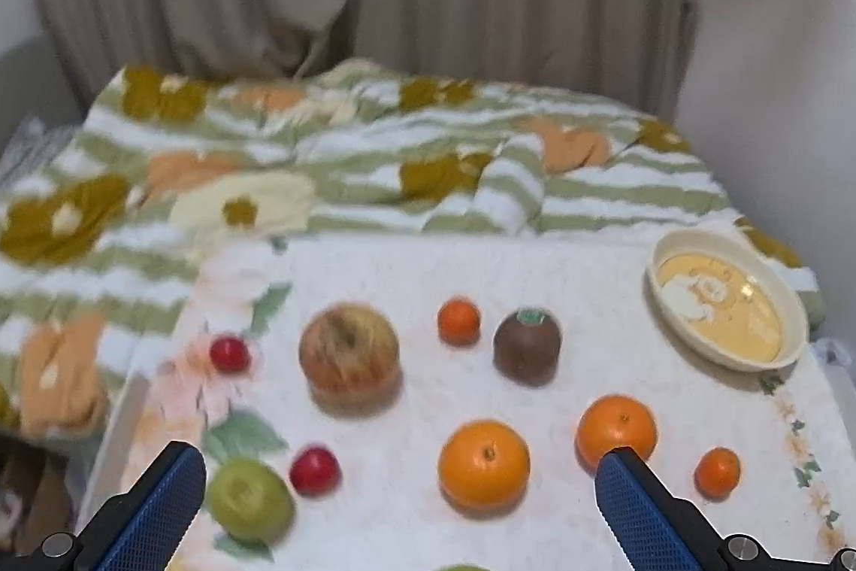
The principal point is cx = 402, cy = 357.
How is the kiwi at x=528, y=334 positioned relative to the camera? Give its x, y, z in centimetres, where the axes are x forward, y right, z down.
(34.0, 9.4, 1.5)
